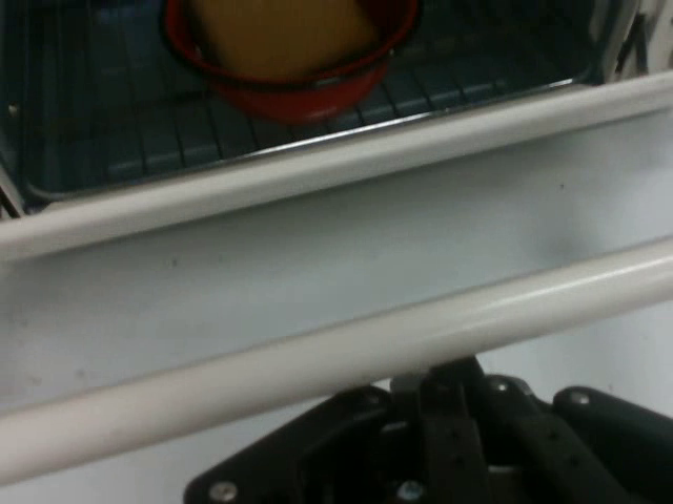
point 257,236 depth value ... 16.4 in
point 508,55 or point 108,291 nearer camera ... point 108,291
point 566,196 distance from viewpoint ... 17.0 in
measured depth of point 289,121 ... 14.2 in
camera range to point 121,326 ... 15.1 in
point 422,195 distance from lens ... 17.2 in
